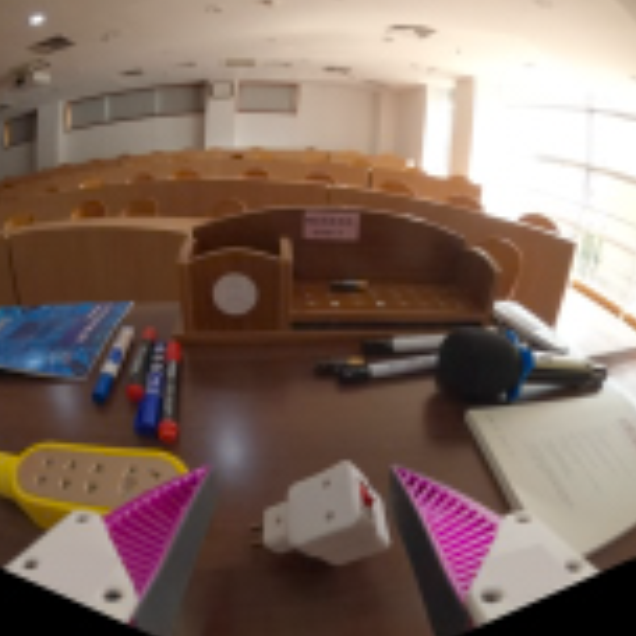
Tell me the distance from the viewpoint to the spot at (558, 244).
185cm
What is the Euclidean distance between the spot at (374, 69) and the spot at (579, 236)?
372cm
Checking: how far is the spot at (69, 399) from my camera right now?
29cm
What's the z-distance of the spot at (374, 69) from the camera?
452cm
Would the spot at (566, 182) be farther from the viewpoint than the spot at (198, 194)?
Yes
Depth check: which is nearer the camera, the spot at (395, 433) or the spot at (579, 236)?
The spot at (395, 433)
